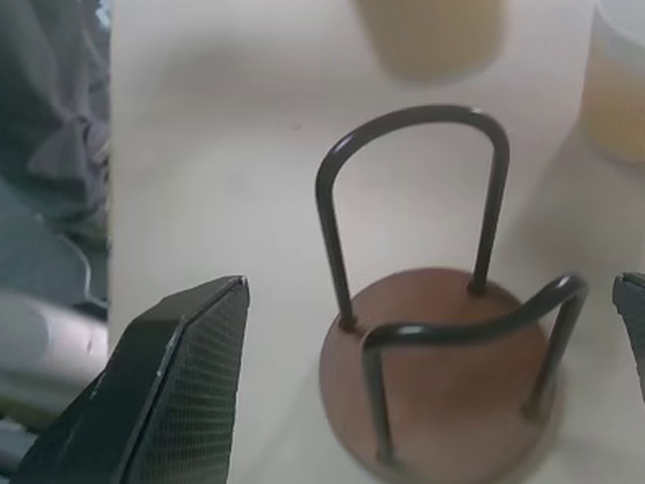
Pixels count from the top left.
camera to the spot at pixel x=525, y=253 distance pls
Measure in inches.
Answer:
12.5 inches or so.
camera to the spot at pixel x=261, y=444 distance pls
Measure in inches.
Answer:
10.9 inches or so.
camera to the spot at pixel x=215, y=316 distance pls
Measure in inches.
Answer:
3.5 inches or so.
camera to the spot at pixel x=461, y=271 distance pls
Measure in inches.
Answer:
12.0 inches or so.
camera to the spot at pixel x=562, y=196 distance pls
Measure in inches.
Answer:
13.2 inches or so.
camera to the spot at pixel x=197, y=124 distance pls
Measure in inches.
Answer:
15.4 inches or so.
